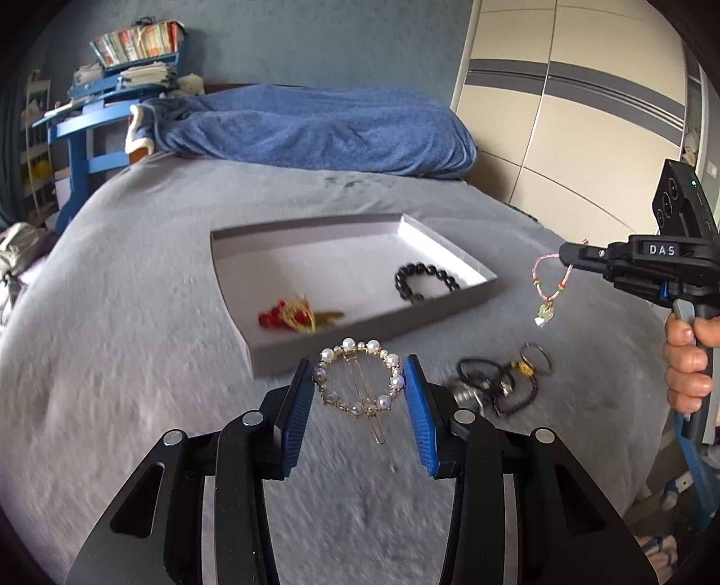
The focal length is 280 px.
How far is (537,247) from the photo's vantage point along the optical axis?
57.8cm

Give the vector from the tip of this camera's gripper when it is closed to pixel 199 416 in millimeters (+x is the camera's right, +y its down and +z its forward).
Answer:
(-105, 43, 16)

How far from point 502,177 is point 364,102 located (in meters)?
0.985

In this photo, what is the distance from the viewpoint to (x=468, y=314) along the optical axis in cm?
29.6

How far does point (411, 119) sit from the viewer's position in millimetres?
946

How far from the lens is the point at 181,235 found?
0.327 metres

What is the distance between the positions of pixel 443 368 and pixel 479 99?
206.5 cm

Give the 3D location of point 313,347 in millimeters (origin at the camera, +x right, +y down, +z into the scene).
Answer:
(-33, 35, 192)

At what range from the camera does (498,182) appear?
148.7 cm

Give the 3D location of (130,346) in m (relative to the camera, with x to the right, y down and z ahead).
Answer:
(-0.191, 0.041, 0.169)

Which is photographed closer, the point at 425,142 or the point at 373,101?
the point at 425,142

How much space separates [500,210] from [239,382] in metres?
0.921

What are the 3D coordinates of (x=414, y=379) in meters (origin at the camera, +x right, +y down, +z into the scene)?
(0.020, 0.030, 0.099)

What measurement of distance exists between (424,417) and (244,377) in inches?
5.78

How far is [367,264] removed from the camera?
1.119 ft

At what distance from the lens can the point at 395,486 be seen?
0.445ft

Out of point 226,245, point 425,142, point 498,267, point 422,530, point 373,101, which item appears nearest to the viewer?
point 422,530

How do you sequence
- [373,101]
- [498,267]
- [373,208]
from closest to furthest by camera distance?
[498,267] < [373,208] < [373,101]

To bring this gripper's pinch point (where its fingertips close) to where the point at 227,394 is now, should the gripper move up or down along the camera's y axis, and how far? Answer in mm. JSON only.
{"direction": "down", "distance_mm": 32}

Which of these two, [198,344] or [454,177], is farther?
[454,177]

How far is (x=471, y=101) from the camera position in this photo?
60.05 inches

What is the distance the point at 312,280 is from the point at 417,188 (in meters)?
0.638

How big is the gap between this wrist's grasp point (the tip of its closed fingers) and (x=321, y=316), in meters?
0.124

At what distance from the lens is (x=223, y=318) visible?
0.223 meters

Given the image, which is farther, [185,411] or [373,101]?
[373,101]

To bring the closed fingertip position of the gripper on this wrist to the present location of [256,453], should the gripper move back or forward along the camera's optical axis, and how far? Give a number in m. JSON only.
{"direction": "back", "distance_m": 0.066}

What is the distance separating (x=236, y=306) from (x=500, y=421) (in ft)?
0.806
